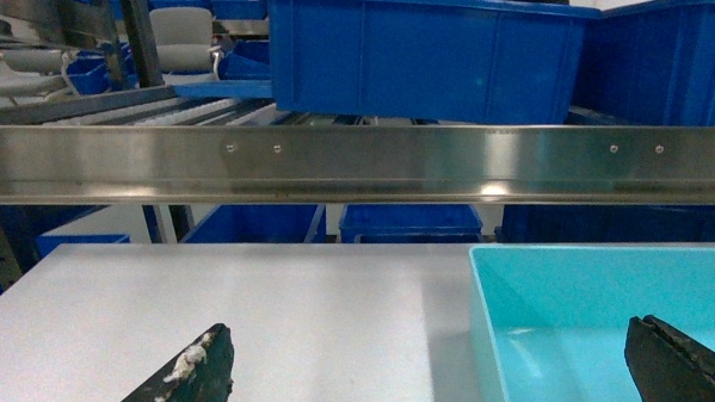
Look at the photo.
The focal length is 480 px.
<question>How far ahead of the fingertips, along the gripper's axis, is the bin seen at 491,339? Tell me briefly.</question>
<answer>18.9 centimetres.</answer>
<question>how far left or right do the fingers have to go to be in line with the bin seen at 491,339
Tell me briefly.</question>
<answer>Approximately 6.6 centimetres right.</answer>
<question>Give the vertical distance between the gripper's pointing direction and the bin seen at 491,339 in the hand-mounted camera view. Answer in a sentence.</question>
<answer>You need 18.0 centimetres down.</answer>
